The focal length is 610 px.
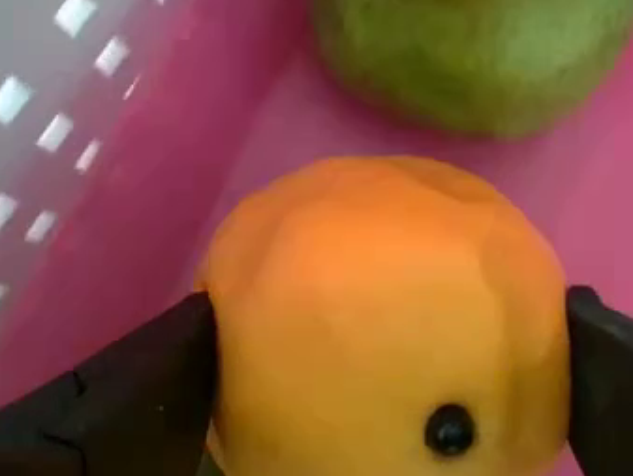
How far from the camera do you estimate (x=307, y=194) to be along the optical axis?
3.85 inches

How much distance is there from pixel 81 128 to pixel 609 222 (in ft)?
0.469

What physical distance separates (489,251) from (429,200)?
0.012m

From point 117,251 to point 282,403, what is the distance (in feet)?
0.311

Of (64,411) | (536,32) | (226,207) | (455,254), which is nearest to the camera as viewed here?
(64,411)

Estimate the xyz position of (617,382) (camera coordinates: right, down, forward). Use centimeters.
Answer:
(4.0, 1.9, 8.1)

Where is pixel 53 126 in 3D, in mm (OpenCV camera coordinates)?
(-52, -22, 120)

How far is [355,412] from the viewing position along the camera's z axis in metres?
0.085

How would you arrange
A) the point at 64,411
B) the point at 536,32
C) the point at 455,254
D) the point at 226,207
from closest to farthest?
the point at 64,411 < the point at 455,254 < the point at 536,32 < the point at 226,207

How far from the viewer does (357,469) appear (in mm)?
86

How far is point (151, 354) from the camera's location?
8.0 cm

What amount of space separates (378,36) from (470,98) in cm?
2.5

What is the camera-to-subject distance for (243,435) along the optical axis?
0.302 ft

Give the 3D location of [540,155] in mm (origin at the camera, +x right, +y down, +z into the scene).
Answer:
(65, -24, 176)

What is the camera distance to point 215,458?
0.099m

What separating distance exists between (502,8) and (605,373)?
0.239 feet

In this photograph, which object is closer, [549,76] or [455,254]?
[455,254]

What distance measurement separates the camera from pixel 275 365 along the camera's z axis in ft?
0.288

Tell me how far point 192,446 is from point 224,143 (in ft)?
0.325

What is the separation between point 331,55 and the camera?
6.13 inches

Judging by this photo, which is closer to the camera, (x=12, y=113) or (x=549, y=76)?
(x=12, y=113)

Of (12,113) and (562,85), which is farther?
(562,85)

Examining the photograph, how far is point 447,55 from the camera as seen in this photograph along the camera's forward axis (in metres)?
0.128
